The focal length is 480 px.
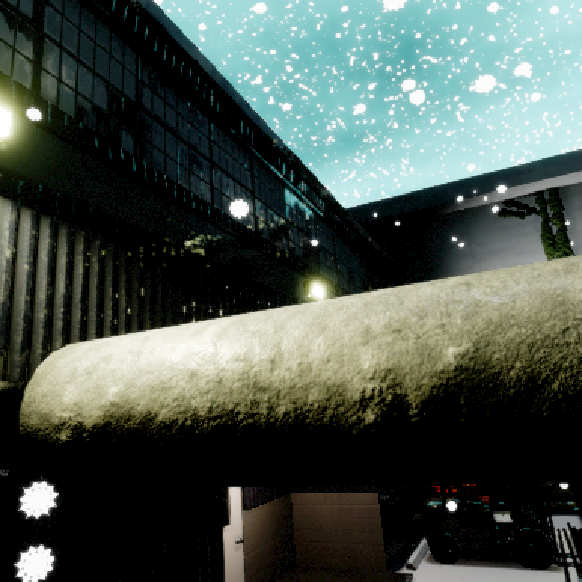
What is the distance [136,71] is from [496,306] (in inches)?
188

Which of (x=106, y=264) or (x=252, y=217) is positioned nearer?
(x=106, y=264)

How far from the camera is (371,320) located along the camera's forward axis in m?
2.44

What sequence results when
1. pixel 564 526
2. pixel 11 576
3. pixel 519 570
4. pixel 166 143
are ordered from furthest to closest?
pixel 564 526, pixel 519 570, pixel 166 143, pixel 11 576

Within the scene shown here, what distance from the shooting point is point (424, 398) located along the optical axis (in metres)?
2.20

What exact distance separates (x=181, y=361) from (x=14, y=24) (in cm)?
324

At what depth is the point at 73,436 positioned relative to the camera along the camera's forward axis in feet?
9.91

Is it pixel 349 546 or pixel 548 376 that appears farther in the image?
pixel 349 546

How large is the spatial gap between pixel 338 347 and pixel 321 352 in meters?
0.09

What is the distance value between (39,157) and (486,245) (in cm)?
1625

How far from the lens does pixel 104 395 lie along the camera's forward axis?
2957 mm

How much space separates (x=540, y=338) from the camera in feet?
6.73

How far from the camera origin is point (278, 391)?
2478mm

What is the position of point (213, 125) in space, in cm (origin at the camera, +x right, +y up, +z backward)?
(-110, 233, -670)

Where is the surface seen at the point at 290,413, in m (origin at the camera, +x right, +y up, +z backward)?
(-0.01, -0.61, -2.45)

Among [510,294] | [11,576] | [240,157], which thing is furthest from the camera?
[240,157]

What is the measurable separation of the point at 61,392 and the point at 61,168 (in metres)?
1.87

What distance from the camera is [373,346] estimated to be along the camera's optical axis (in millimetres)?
2344

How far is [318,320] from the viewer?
2.60m

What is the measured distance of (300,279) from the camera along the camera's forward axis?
27.4ft

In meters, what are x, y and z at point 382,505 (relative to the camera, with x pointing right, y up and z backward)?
(1.91, -4.52, -10.41)

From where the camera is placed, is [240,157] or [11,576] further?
[240,157]

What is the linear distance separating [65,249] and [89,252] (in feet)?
0.81
